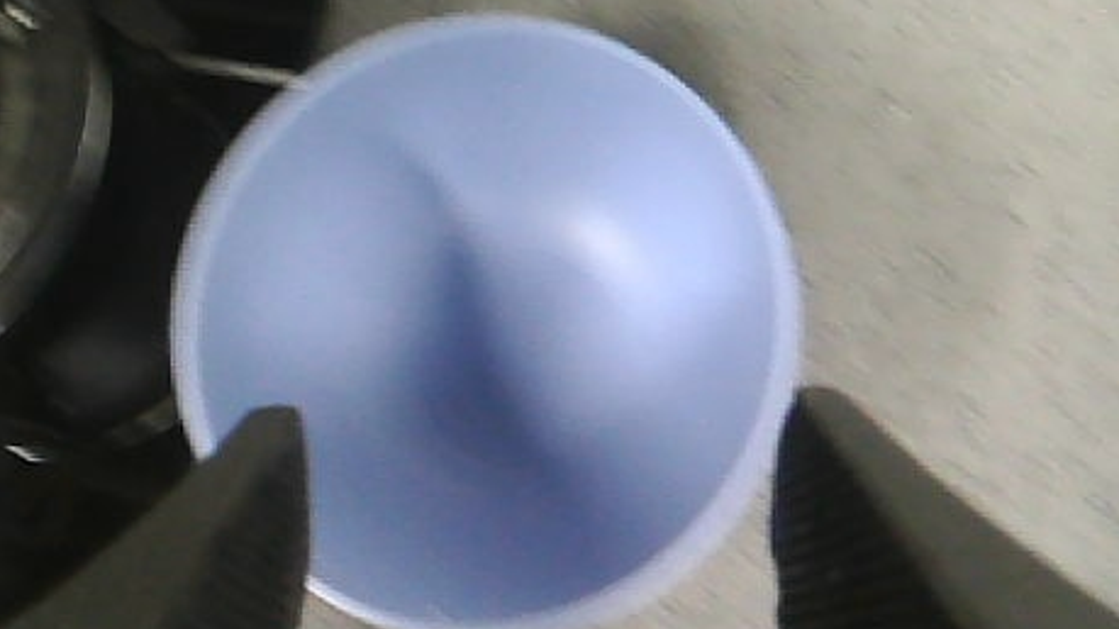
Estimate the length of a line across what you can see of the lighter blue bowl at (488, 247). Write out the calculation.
Actual size ≈ 15.2 cm
Edges: (295, 91), (694, 565)
Size in the image = sqrt((694 - 295)^2 + (565 - 91)^2) = 620 px
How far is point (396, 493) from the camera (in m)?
0.313
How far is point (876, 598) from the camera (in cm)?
8.8
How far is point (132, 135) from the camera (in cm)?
39.2
